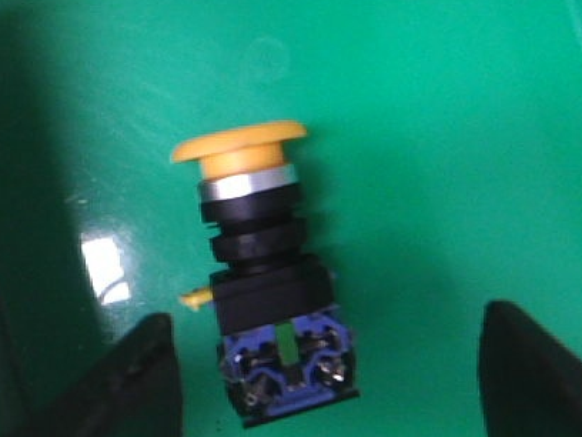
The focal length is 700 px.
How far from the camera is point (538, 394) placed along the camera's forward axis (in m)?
0.089

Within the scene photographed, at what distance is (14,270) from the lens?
20.8cm

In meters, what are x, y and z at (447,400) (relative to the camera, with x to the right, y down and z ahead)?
(0.049, 0.057, 0.224)

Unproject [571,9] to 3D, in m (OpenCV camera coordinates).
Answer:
(0.099, -0.074, 0.241)

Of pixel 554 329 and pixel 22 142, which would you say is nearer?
pixel 22 142

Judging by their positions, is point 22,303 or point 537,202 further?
point 537,202

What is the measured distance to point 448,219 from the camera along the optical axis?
230 mm

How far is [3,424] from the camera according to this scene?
146 millimetres

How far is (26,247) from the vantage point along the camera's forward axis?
209mm

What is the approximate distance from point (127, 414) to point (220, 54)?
0.155 m

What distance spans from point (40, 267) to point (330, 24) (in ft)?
0.382

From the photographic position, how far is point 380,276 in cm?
22.5

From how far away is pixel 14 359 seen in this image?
155mm

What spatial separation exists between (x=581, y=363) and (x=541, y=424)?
1.6 centimetres

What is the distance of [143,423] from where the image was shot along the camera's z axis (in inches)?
3.47

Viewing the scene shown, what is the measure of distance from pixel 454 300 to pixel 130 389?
15.6 centimetres

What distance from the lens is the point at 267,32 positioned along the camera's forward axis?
22.5 centimetres

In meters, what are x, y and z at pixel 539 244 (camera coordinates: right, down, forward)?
(0.084, 0.009, 0.234)

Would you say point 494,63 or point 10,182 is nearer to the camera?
point 10,182

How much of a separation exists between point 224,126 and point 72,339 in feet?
0.252

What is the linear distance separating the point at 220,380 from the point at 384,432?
53 millimetres
